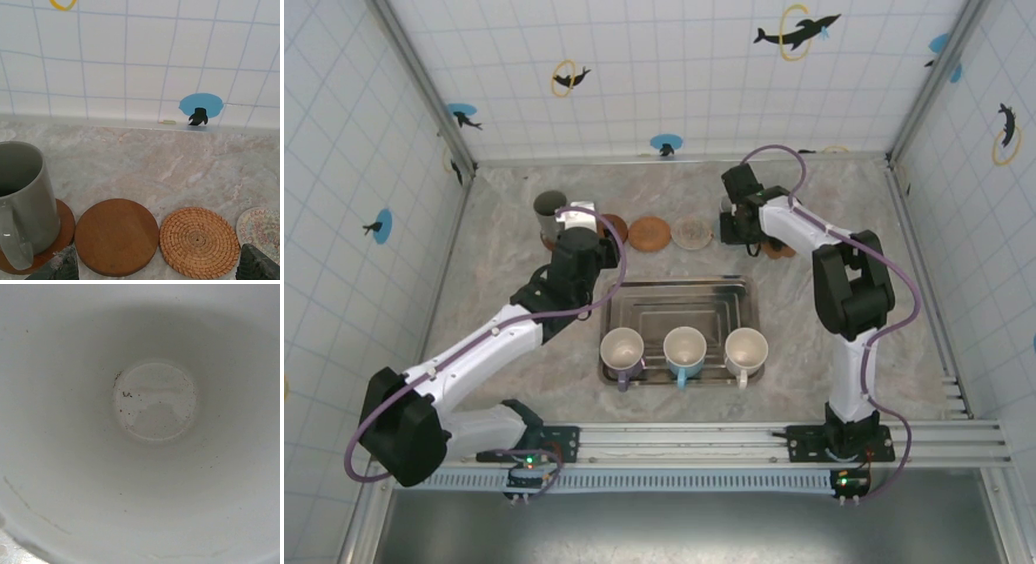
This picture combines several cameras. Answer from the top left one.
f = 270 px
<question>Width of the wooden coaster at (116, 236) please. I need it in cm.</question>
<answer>10.6</answer>
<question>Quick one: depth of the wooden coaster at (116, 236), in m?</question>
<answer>0.348</answer>
